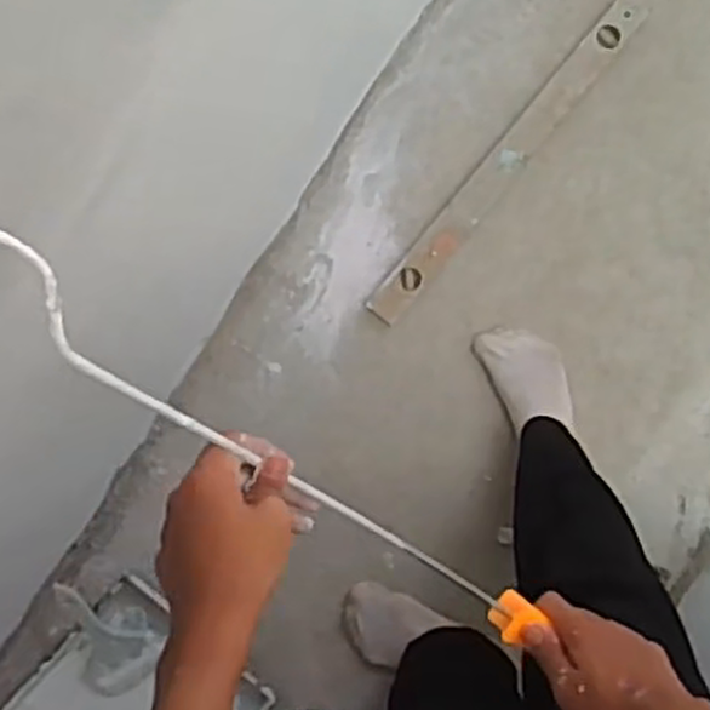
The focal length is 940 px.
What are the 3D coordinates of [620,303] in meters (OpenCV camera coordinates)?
(0.407, -0.078, 1.399)

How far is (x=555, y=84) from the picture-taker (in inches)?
53.23

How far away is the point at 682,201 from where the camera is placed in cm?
140.4

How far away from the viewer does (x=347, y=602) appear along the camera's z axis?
4.858ft

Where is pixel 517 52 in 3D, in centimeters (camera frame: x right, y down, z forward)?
(24.5, -45.7, 137.2)

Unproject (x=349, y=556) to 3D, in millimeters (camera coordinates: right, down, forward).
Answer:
(-2, 302, 1473)

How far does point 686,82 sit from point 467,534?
0.769 m

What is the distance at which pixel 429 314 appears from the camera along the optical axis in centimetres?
140.2

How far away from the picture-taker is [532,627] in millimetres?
704

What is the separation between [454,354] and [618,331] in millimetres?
253

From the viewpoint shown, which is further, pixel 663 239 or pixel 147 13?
pixel 663 239

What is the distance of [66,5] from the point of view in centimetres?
49.0

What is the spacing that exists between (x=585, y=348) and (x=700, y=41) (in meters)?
0.506

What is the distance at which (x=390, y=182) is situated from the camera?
141.1 cm

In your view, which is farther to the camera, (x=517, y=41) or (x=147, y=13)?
(x=517, y=41)

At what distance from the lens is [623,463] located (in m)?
1.397

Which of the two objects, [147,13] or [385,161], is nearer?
[147,13]

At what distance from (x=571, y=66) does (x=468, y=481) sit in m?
0.644

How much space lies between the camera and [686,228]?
4.613 feet

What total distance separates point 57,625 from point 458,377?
68.8cm

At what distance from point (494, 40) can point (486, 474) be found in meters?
0.658
